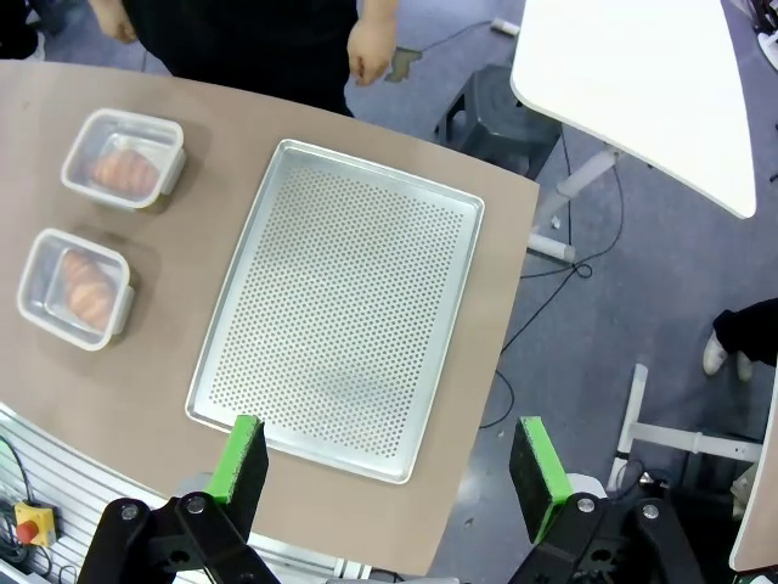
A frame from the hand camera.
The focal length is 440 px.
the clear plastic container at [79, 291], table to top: 6 cm
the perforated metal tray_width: 31 cm
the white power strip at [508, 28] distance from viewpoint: 169 cm
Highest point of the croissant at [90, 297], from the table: 5 cm
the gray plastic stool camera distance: 116 cm
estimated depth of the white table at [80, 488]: 61 cm
